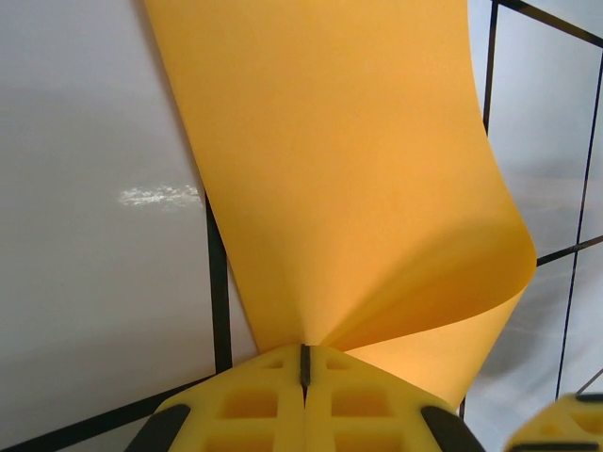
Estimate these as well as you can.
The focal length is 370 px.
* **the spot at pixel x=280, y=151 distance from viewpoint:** 8 cm
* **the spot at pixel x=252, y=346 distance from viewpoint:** 9 cm
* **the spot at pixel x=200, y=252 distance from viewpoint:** 8 cm
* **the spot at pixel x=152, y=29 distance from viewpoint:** 6 cm
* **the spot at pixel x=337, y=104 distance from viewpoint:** 9 cm
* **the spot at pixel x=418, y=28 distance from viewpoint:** 10 cm
